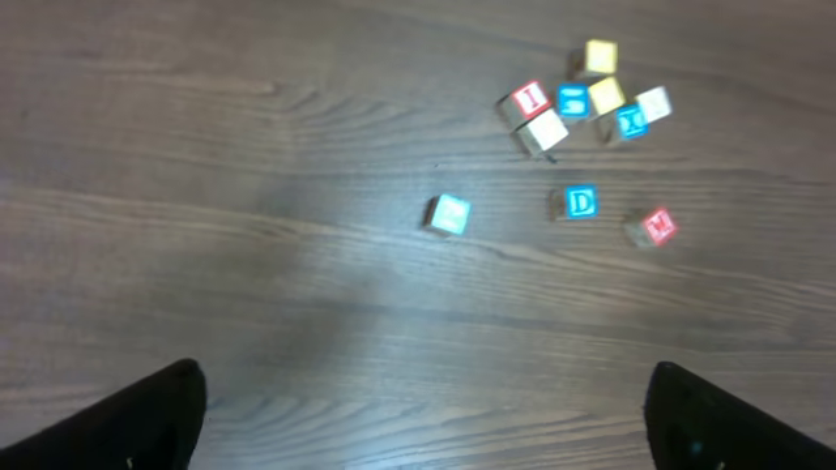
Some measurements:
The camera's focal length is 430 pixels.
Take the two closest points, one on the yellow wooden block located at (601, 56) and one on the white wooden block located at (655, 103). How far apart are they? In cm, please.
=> Around 3.4 cm.
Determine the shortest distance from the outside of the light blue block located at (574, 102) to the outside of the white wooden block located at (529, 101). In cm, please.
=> Around 0.9 cm.
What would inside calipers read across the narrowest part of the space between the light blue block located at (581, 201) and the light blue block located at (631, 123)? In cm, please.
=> Around 6.1 cm.
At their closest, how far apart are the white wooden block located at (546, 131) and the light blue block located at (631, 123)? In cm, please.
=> Around 5.5 cm.
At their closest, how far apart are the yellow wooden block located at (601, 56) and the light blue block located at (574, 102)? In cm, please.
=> Around 1.4 cm.
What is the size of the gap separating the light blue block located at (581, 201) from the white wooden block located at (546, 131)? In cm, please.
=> Around 4.0 cm.
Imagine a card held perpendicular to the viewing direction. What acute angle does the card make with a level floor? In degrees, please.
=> Around 11°.
